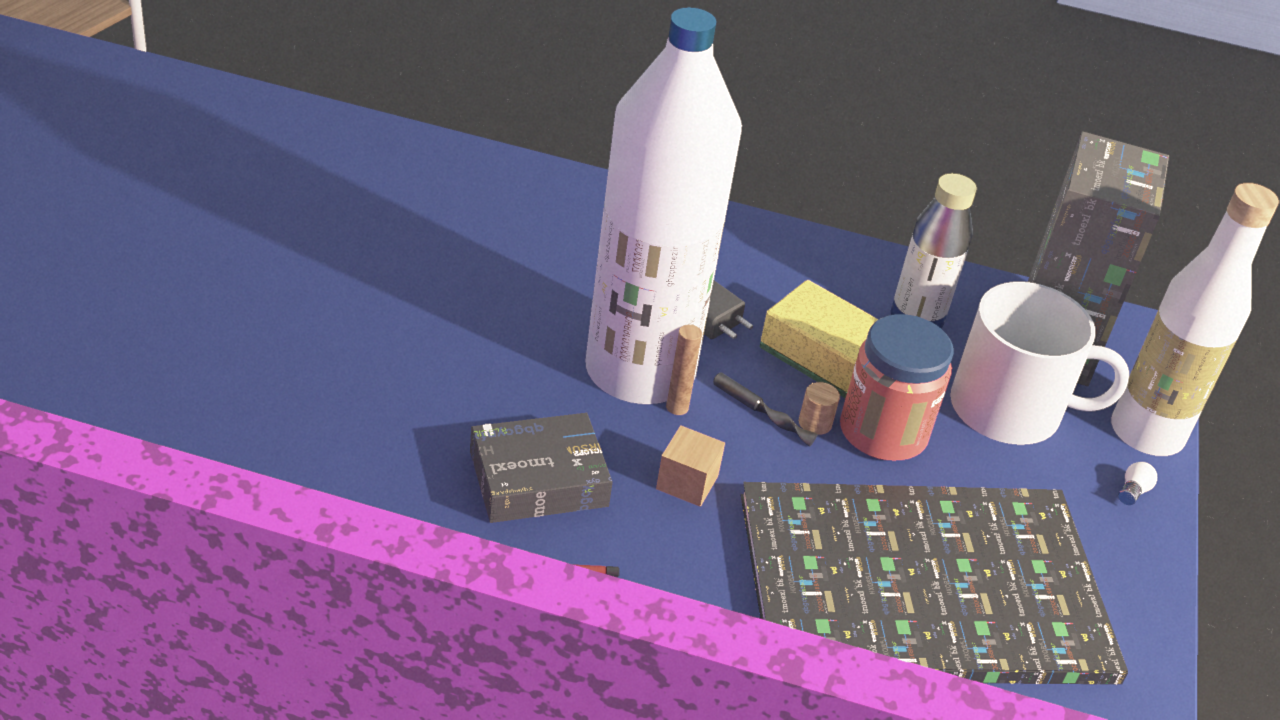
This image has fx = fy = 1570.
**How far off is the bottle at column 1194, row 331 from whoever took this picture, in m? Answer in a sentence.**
I'd say 1.15 meters.

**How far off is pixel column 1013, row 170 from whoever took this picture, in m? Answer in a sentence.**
I'd say 2.75 meters.

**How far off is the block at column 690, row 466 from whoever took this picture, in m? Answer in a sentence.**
I'd say 1.12 meters.

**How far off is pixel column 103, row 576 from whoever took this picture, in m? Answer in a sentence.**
I'd say 0.52 meters.

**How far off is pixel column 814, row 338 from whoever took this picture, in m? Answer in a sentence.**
I'd say 1.23 meters.

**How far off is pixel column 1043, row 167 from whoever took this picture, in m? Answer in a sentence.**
I'd say 2.77 meters.

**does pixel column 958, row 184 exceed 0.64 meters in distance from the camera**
Yes

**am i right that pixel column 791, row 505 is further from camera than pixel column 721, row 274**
No

